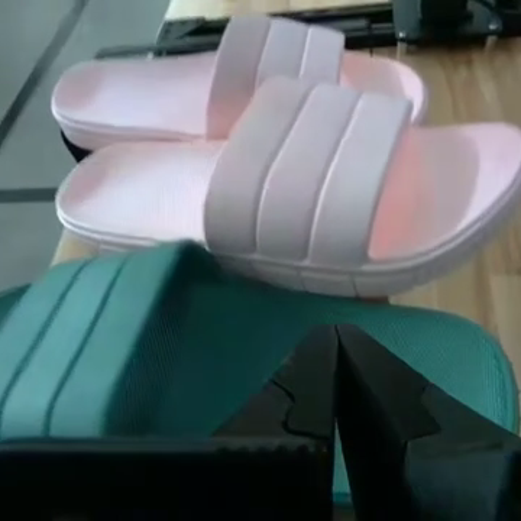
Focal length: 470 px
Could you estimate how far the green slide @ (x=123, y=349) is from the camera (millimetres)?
161 millimetres
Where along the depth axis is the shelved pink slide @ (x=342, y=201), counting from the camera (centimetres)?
20.3 centimetres
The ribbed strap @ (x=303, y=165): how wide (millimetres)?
77 millimetres
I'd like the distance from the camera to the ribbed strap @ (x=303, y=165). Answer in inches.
8.4 inches
